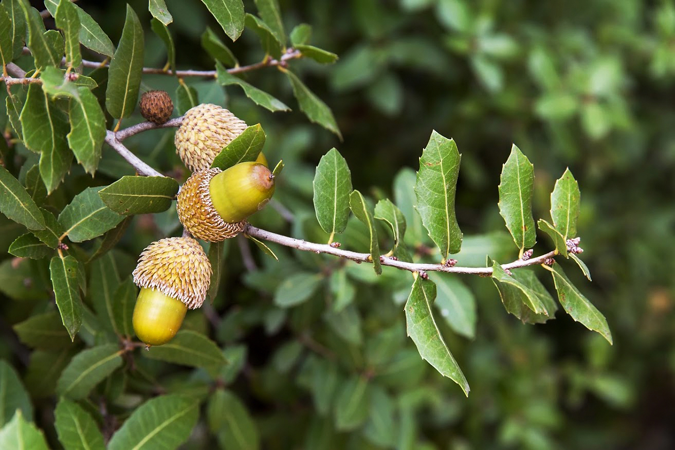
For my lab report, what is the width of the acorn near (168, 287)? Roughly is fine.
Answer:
Around 21 mm, I'd say.
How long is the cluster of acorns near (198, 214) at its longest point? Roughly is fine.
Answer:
It's about 69 mm long.
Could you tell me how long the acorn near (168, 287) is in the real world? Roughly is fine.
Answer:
Best guess, 32 mm.
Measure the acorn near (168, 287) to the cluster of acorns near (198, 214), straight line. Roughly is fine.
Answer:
Somewhere around 22 mm.
